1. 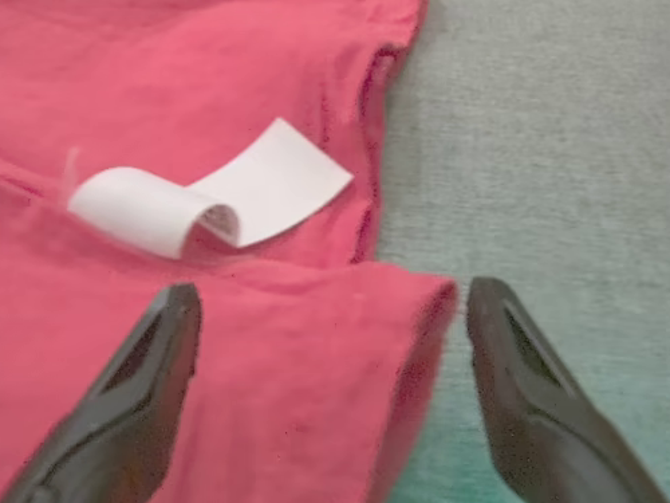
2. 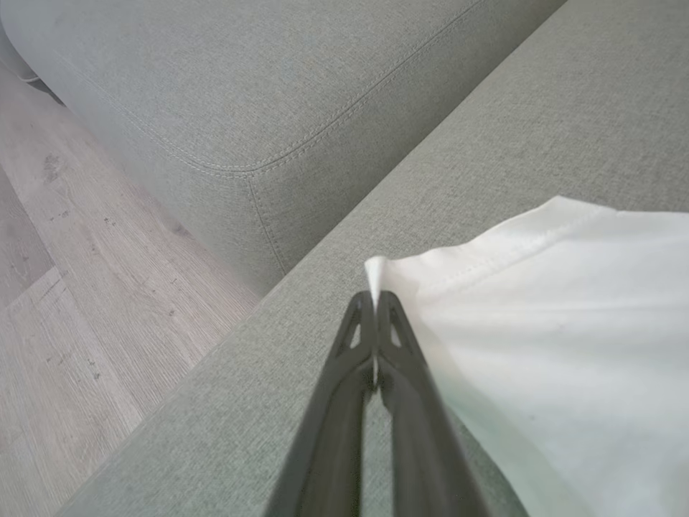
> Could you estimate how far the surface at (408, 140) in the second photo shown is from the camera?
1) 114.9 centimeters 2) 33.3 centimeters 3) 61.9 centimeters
2) 33.3 centimeters
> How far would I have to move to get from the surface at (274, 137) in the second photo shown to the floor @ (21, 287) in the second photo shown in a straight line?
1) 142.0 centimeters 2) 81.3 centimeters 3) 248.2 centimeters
2) 81.3 centimeters
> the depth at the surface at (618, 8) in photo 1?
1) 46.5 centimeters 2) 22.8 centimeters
2) 22.8 centimeters
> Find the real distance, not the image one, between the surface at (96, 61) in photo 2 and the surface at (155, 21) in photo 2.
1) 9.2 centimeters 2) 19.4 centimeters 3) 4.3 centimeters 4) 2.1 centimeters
1) 9.2 centimeters
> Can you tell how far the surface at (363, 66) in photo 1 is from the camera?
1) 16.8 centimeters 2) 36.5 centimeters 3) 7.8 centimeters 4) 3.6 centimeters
1) 16.8 centimeters
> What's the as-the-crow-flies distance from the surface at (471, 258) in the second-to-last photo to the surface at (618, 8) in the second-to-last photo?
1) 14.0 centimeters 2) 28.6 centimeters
1) 14.0 centimeters
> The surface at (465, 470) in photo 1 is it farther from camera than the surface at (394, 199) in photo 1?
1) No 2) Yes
1) No
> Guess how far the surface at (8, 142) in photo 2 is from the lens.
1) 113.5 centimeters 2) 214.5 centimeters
1) 113.5 centimeters
